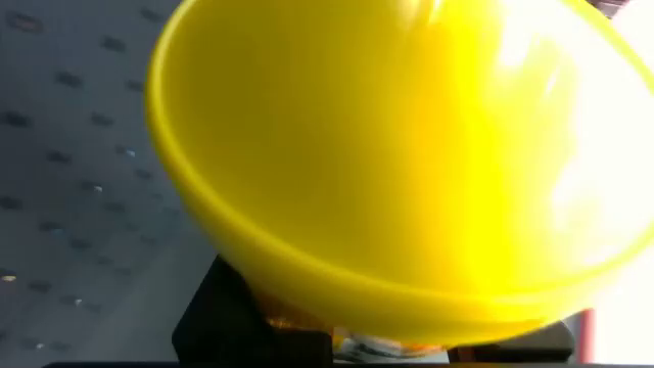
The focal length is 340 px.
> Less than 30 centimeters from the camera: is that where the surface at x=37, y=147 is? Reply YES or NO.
YES
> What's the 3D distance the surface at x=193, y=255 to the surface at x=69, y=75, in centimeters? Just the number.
13.9
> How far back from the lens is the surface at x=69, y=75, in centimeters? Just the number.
14.1
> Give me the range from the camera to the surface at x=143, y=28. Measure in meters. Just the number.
0.164
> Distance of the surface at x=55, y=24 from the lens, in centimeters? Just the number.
12.9
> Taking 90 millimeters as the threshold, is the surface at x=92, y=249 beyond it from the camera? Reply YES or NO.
YES
